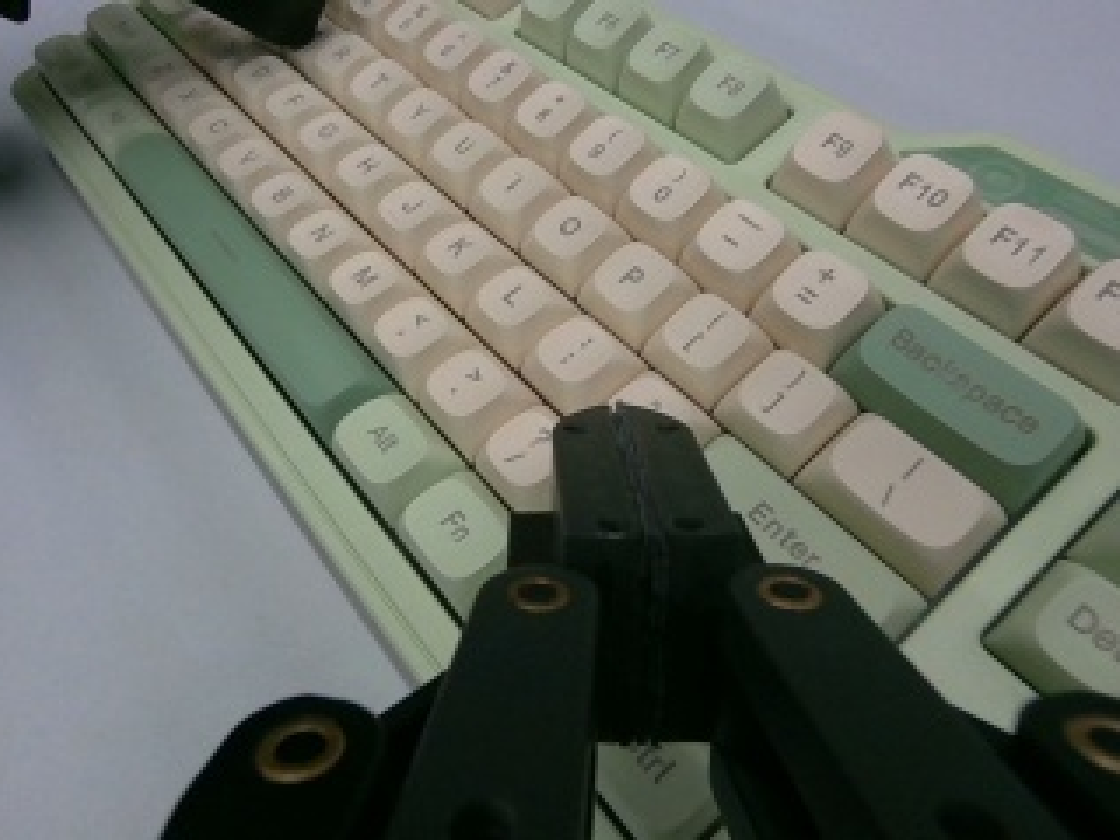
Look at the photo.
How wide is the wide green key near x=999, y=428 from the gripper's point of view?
0.018 m
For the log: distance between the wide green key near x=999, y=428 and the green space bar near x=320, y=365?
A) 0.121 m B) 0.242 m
A
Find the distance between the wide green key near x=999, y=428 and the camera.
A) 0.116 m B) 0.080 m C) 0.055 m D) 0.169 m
A
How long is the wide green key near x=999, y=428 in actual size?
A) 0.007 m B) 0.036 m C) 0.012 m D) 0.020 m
B
